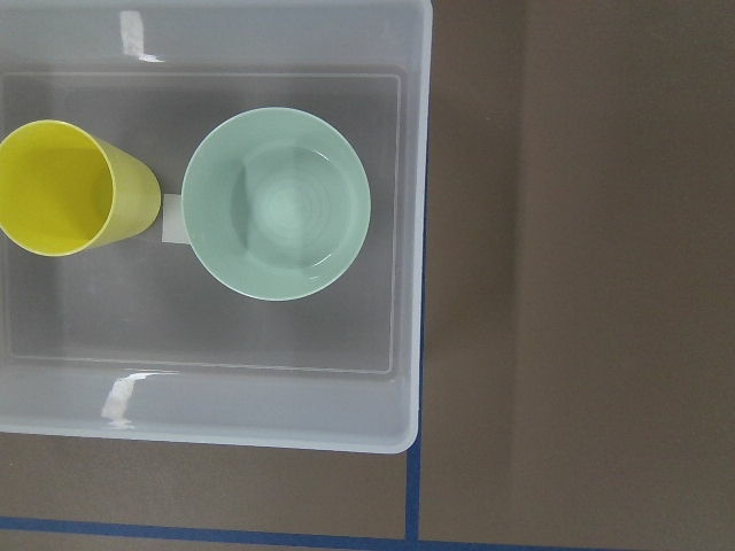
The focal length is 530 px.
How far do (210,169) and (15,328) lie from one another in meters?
0.202

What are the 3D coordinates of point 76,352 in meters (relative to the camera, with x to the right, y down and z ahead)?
(-0.220, 0.057, 0.403)

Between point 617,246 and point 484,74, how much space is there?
0.151 m

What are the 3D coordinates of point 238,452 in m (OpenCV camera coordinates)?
(-0.097, 0.132, 0.402)

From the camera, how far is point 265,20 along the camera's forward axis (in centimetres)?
30.4

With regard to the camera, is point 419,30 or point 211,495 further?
point 211,495

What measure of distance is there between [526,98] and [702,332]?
204mm

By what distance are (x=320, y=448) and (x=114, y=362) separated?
0.206 meters

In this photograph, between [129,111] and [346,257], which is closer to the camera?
[346,257]

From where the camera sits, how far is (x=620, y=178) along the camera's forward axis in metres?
0.366

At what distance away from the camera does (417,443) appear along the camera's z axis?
393 millimetres

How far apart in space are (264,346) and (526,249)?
201 millimetres

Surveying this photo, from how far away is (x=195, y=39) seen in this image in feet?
1.101

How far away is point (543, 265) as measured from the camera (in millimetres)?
375

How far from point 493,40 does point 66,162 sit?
29.7 centimetres

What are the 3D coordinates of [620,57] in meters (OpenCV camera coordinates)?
(0.170, -0.148, 0.358)

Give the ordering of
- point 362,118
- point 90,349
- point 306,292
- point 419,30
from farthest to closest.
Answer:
point 90,349, point 362,118, point 306,292, point 419,30

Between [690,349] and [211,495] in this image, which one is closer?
[690,349]

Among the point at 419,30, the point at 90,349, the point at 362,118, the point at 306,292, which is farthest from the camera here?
the point at 90,349

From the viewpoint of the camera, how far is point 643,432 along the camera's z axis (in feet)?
1.251

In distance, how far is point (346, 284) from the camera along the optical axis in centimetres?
38.6

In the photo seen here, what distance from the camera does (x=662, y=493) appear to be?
38.4 centimetres

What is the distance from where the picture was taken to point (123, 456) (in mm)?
408
